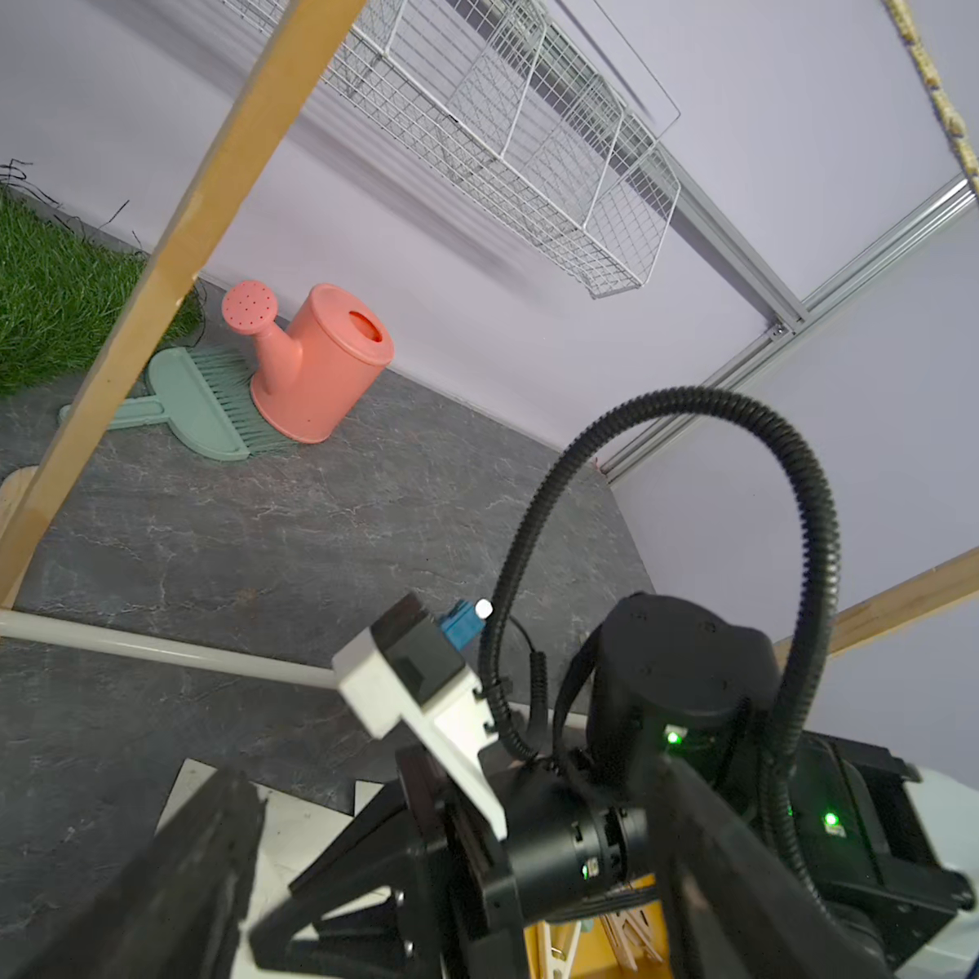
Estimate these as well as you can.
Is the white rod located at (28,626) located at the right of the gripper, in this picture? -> no
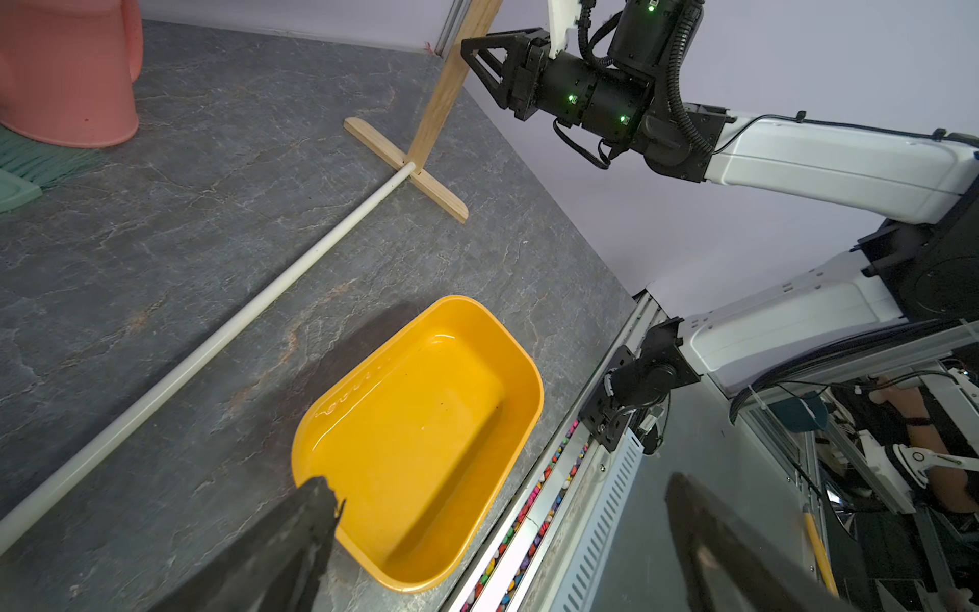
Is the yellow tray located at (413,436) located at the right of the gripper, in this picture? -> no
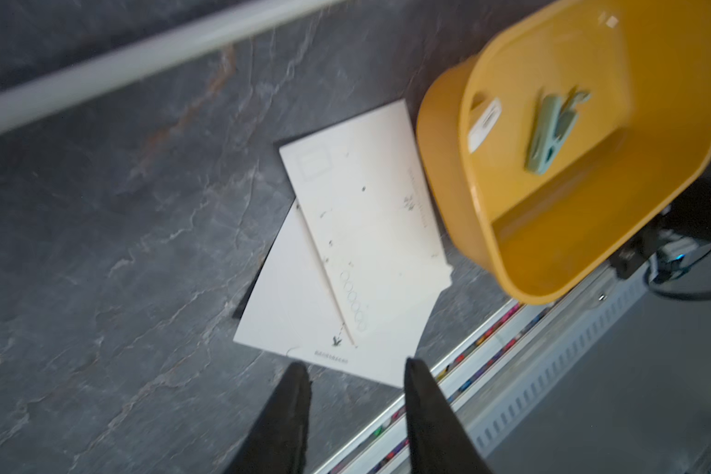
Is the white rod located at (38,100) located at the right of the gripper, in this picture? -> no
